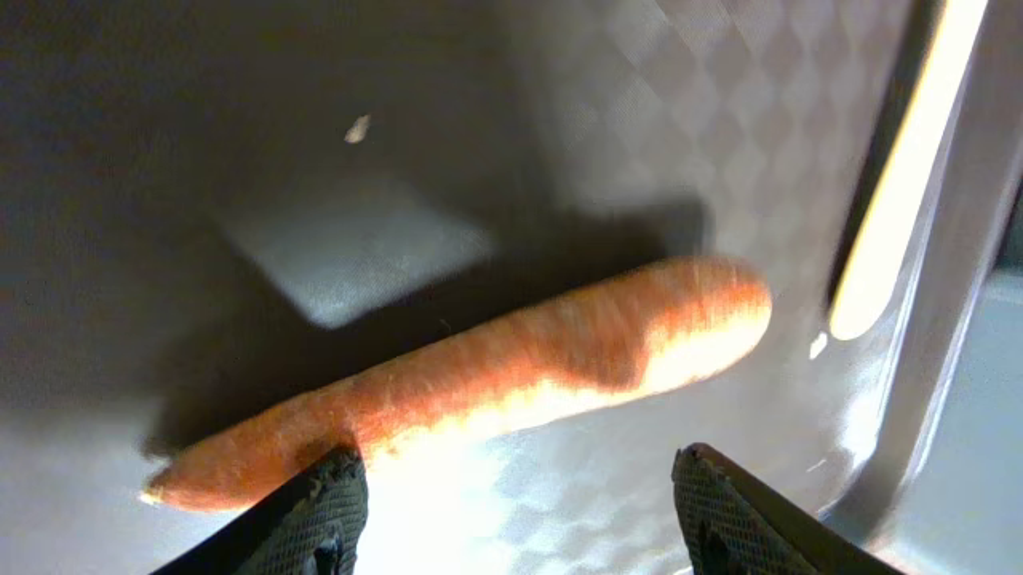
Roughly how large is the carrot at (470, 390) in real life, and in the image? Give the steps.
Actual span ≈ 13.1 cm
Opposite edges: (145, 499), (768, 292)
Span in the image = √((768 − 145)² + (499 − 292)²) = 656 px
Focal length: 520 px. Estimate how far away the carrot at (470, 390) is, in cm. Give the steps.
Depth = focal length × actual span / span in the image = 520 × 13.1 / 656 = 10.4 cm
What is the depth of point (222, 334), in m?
0.09
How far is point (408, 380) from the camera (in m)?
0.10
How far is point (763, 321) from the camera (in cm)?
11.9
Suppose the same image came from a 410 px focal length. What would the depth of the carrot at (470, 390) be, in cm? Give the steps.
Depth = focal length × actual span / span in the image = 410 × 13.1 / 656 = 8.2 cm
